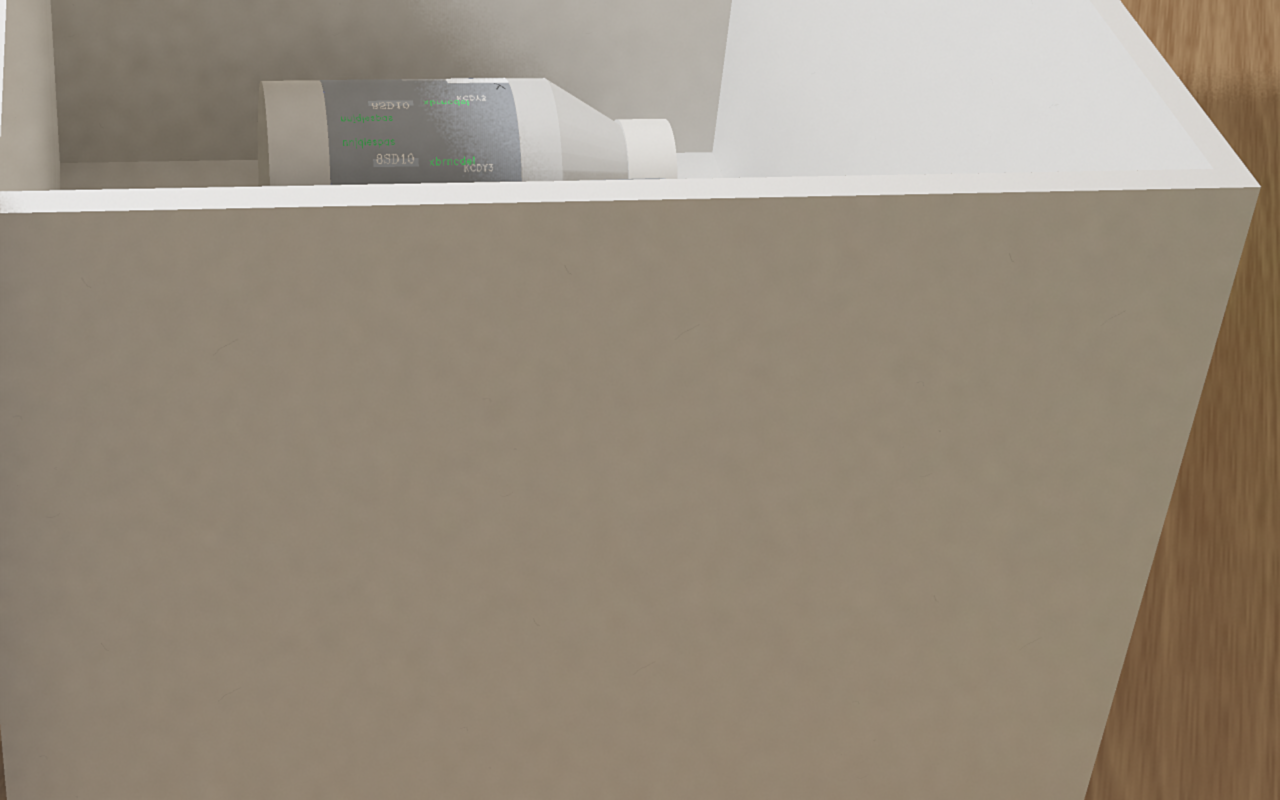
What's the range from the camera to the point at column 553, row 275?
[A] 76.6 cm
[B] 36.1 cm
[B] 36.1 cm
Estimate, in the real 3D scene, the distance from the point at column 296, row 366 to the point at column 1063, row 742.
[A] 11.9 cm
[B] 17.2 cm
[B] 17.2 cm
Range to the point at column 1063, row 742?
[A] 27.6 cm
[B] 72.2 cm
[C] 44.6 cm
[C] 44.6 cm
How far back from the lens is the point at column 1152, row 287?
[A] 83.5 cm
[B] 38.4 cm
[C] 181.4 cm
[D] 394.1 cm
[B] 38.4 cm
